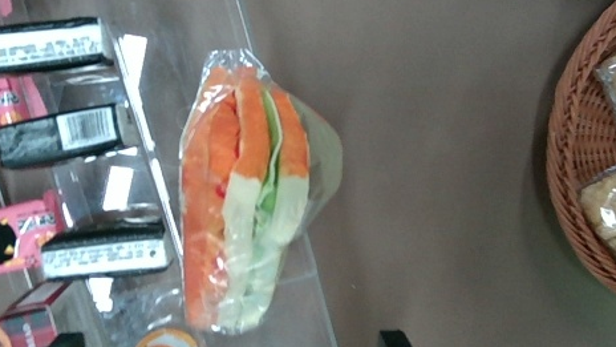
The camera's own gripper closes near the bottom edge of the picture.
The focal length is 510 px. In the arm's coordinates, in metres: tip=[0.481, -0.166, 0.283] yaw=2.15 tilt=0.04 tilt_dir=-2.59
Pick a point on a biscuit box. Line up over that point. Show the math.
Biscuit box: at (25, 333)
Where the gripper would land: (248, 264)
Offset right in the picture ≈ -0.154 m
Offset up in the picture ≈ -0.071 m
Picture right, in the arm's axes = (cos(yaw), sin(yaw)) = (cos(2.15), sin(2.15)) = (-0.547, 0.837)
Picture up, in the arm's axes = (-sin(yaw), cos(yaw)) = (-0.837, -0.547)
Move = offset right × picture right + offset up × picture up = -0.154 × (-0.547, 0.837) + (-0.071) × (-0.837, -0.547) = (0.144, -0.090) m
Target = tip + move = (0.481, -0.166) + (0.144, -0.090) = (0.625, -0.256) m
Length of the move = √(0.144² + (-0.090)²) = 0.170 m
Lined up to begin with (within 0.02 m)? 0.170 ≥ 0.02, so no
